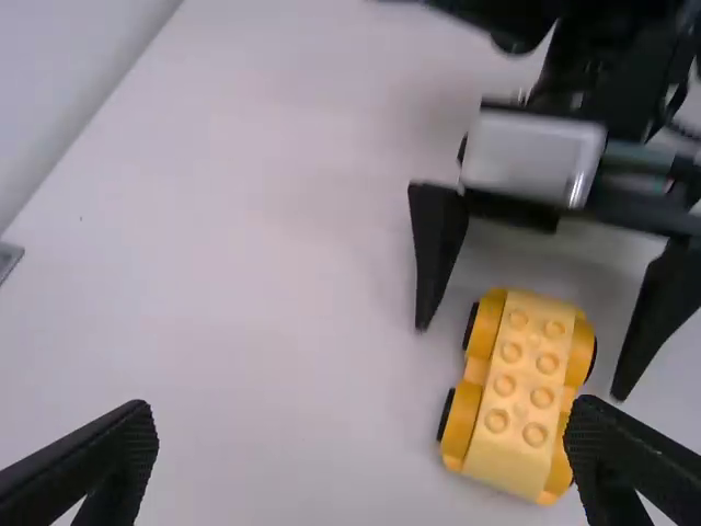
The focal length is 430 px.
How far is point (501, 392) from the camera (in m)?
0.184
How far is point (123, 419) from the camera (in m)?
0.082
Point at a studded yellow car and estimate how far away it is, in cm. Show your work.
Position in the image: (520, 392)
Endpoints: (498, 489), (550, 298)
Apparent size = √((550 - 498)² + (489 - 298)²) = 198 px
True size ≈ 8.9 cm
Depth = focal length · true size / apparent size = 430 · 8.9 / 198 = 19.3 cm
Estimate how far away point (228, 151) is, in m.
0.330
